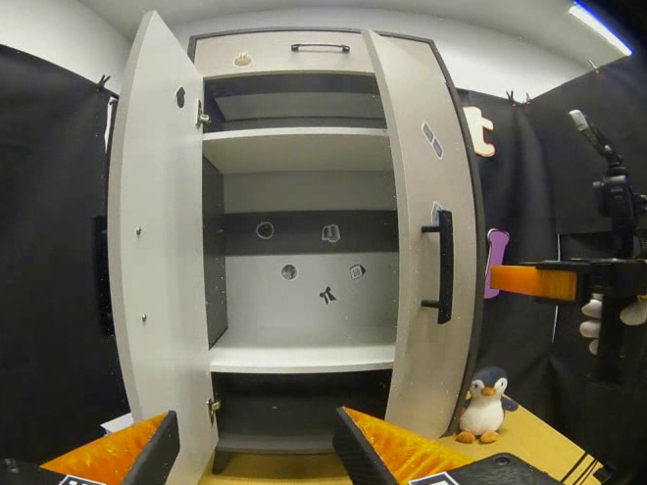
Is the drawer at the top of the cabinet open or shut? The drawer at the top is shut.
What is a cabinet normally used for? Storing things
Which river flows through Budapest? The Danube flows through Budapest.
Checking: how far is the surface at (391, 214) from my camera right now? Looks like 778mm.
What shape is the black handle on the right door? A long, straight bar
